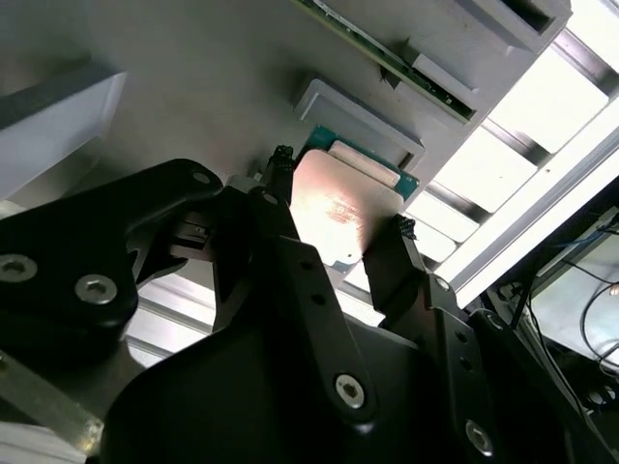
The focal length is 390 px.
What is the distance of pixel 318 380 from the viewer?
0.201ft

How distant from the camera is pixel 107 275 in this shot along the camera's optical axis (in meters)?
0.067

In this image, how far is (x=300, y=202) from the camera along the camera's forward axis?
141 mm

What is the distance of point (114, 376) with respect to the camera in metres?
0.061

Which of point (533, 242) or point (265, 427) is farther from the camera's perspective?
point (533, 242)

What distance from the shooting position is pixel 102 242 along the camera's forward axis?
0.239ft

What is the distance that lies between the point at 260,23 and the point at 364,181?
0.074 m

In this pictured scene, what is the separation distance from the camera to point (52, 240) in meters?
0.068

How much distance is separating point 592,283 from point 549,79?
4.138ft

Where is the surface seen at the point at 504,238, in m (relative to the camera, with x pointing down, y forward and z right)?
(0.004, 0.212, 0.109)

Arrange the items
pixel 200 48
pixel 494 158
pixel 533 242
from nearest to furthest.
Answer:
1. pixel 200 48
2. pixel 494 158
3. pixel 533 242

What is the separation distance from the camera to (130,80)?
161mm

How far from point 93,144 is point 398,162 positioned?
0.140 m

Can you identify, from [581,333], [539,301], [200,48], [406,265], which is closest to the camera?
[406,265]

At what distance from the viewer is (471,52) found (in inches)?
5.97

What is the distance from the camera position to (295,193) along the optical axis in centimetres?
13.9

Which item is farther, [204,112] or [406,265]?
[204,112]

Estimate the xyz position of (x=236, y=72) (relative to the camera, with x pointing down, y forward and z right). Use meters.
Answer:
(-0.065, 0.158, -0.029)

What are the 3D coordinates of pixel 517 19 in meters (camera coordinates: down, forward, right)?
(-0.069, 0.125, 0.069)

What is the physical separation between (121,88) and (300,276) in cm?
13.2

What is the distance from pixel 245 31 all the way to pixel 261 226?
0.095 metres

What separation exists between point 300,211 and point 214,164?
0.061m

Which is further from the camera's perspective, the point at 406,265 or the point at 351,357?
the point at 406,265
